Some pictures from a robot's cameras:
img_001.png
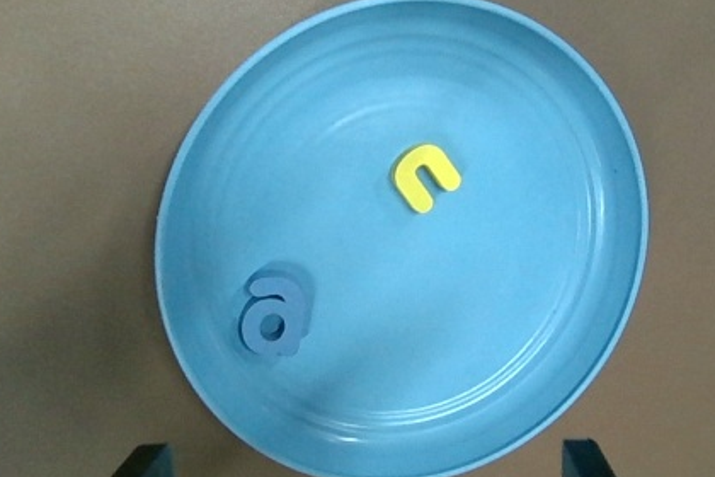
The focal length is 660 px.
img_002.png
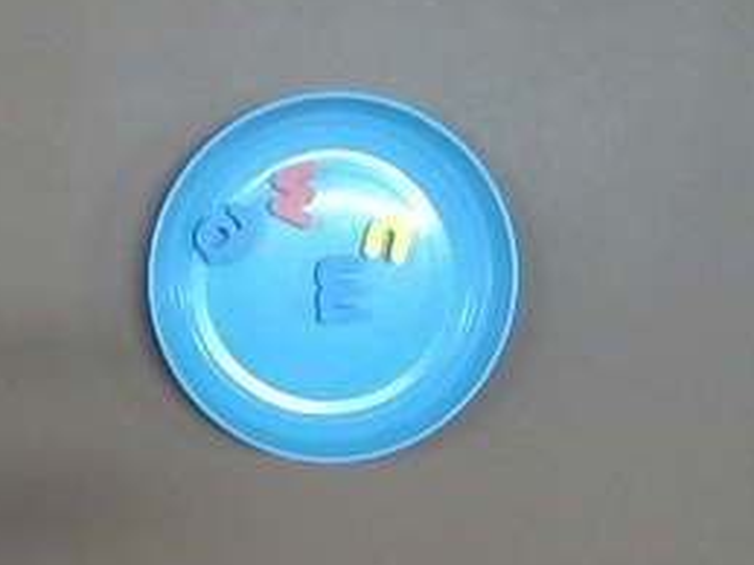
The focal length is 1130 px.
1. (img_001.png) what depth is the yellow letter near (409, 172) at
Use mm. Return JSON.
{"answer_mm": 258}
